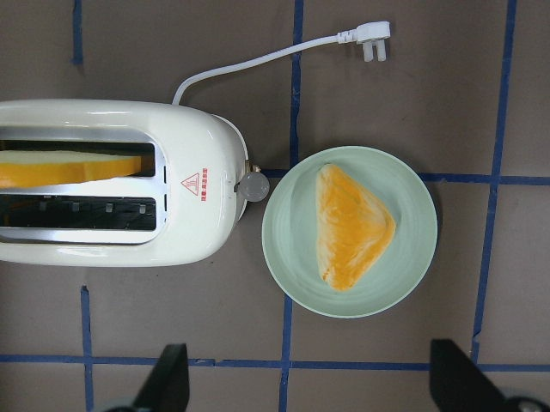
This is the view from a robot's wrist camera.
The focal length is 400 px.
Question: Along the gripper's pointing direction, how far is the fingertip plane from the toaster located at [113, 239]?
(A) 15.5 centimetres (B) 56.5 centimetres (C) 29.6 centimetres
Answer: A

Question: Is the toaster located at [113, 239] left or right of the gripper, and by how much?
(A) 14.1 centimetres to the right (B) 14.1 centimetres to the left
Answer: B

